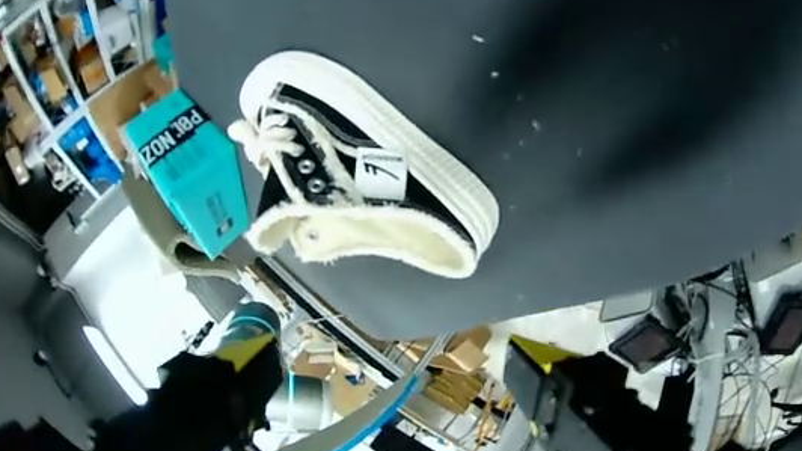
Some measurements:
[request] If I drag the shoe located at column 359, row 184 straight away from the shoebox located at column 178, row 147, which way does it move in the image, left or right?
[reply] right
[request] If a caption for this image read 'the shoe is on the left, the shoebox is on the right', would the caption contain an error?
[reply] yes
